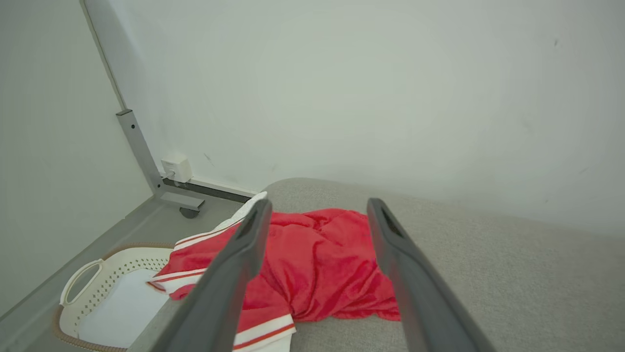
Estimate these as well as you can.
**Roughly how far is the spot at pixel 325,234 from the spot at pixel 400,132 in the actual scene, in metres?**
0.407 m.

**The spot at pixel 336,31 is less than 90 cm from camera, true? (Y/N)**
Y.

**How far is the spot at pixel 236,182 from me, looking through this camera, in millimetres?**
860 mm.

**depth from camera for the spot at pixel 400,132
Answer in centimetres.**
58.6 cm.

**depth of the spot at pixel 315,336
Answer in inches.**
8.5 in.

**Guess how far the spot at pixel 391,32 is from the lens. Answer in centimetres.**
48.8 cm.

